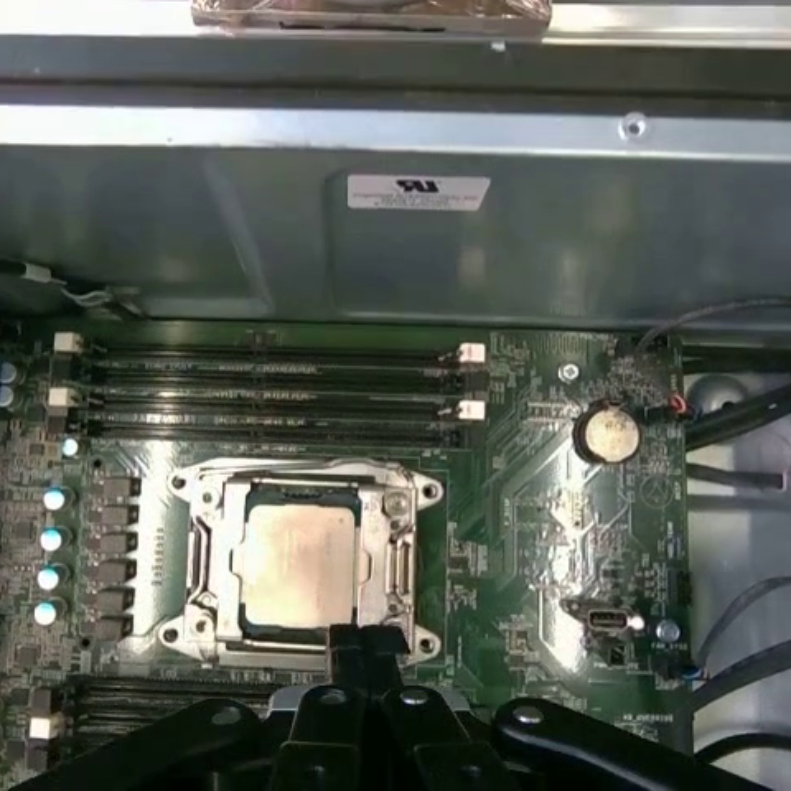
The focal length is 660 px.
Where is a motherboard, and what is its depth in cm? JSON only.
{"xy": [121, 519], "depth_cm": 24.3}
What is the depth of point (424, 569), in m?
0.24
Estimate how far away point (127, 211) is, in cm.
16.4
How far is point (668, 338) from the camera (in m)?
0.25
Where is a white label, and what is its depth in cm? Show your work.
Location: (414, 193)
Edge pixels: (348, 191), (483, 194)
Span in pixels = √((483 − 348)² + (194 − 191)²) = 135 px
True span ≈ 3.0 cm
Depth = focal length × true span ÷ span in pixels = 660 × 3.0 ÷ 135 = 14.7 cm
